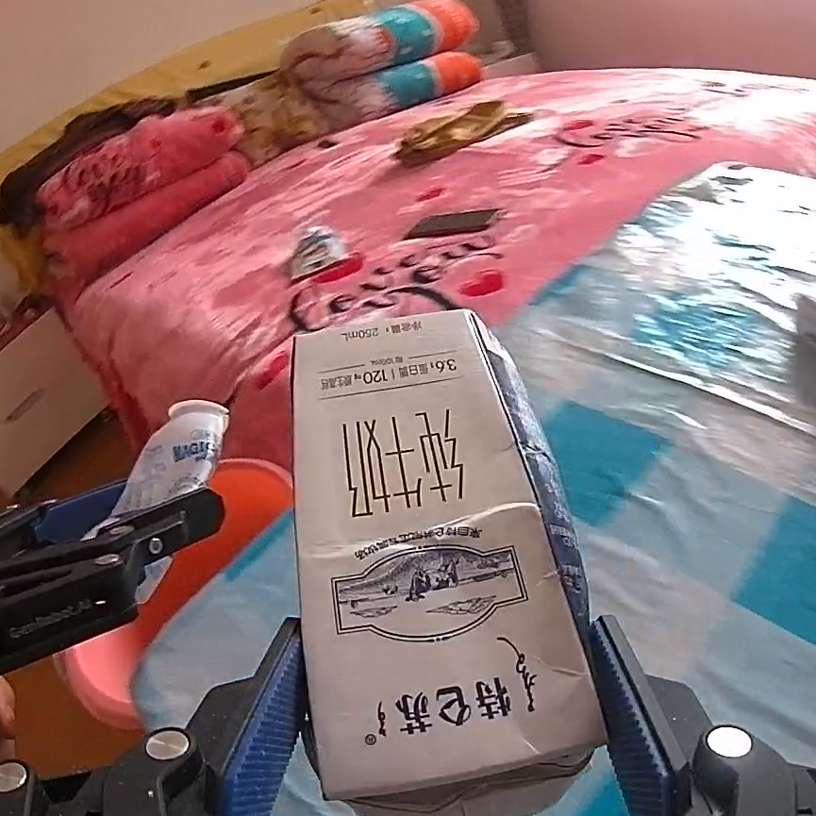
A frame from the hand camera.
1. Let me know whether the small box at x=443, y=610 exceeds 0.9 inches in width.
yes
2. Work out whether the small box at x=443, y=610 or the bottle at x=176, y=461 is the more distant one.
the bottle
